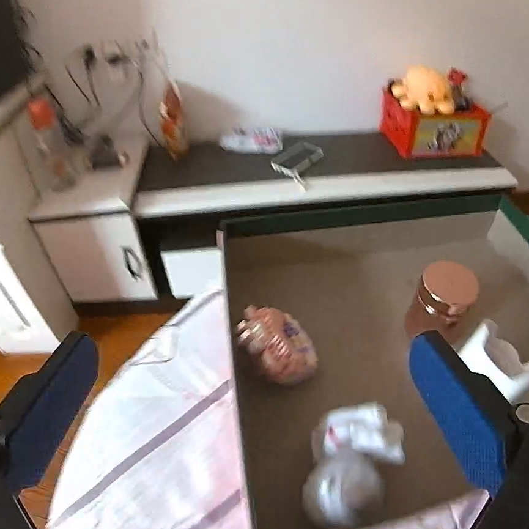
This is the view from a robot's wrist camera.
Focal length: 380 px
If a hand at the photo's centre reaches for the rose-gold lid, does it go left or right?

right

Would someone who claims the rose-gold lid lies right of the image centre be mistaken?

no

